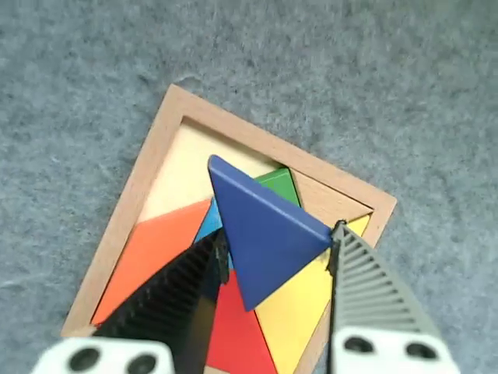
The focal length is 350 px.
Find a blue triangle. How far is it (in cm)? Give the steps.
Pixel: (257, 212)
Endpoints: (226, 234), (305, 212)
Apparent span = sqrt((305 - 226)^2 + (234 - 212)^2) = 82 px
True span ≈ 3.0 cm
Distance = focal length * true span / apparent span = 350 * 3.0 / 82 = 12.8 cm
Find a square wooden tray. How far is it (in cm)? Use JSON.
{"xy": [350, 196], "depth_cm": 17.1}
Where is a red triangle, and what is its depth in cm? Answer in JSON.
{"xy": [239, 351], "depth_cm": 17.0}
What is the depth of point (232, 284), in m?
0.165
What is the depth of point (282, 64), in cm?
16.4
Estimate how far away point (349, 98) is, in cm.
17.2
